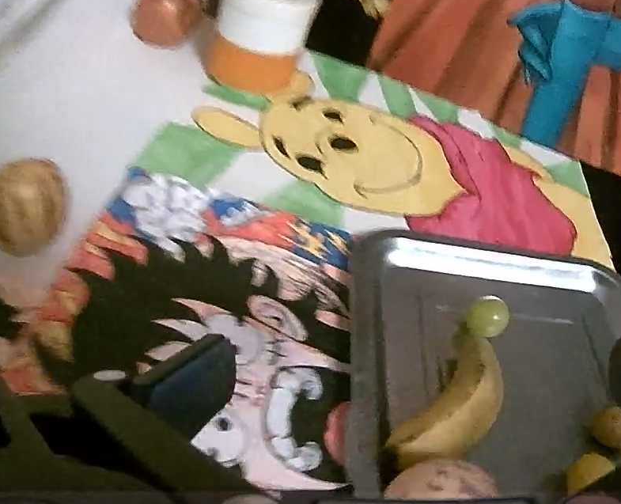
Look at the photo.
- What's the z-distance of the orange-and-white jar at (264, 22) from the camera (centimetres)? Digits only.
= 44.9
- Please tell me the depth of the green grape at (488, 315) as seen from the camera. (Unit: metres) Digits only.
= 0.334
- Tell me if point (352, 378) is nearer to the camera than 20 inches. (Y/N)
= Y.
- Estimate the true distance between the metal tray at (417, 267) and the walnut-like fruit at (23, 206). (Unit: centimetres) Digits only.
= 24.1
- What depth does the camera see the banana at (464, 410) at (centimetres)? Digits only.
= 26.5
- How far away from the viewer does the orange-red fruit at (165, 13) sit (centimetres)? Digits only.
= 49.1
